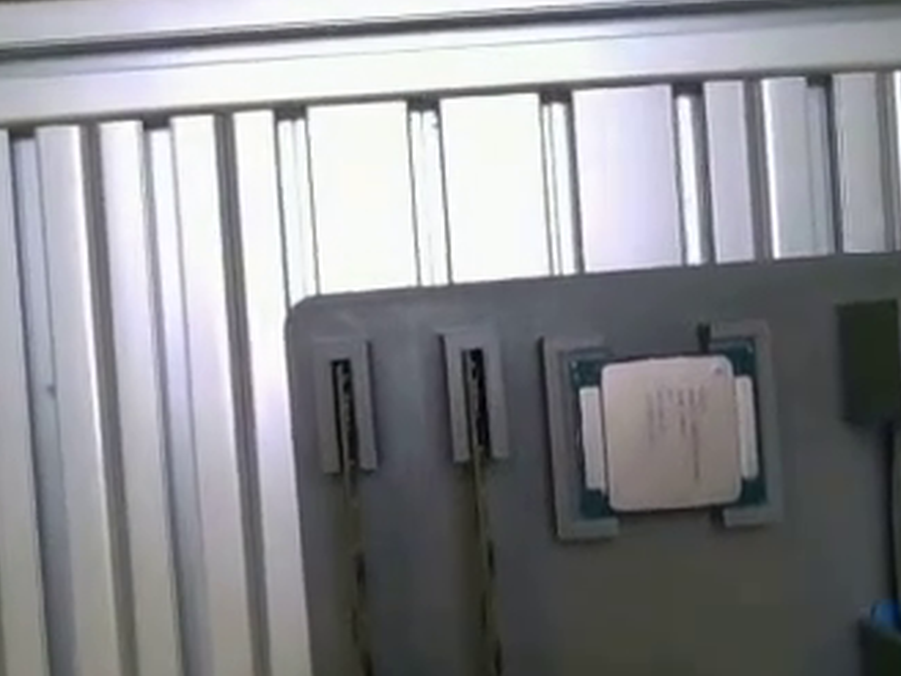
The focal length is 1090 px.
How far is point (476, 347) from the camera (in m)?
0.292
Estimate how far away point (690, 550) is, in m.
0.316
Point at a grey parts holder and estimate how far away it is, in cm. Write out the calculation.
Position in the image: (682, 638)
Opposite edges: (306, 575), (887, 533)
Apparent span = √((887 − 306)² + (575 − 533)²) = 583 px
Real span ≈ 17.2 cm
Distance from the camera = focal length × real span / apparent span = 1090 × 17.2 / 583 = 32.2 cm
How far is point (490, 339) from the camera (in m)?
0.291
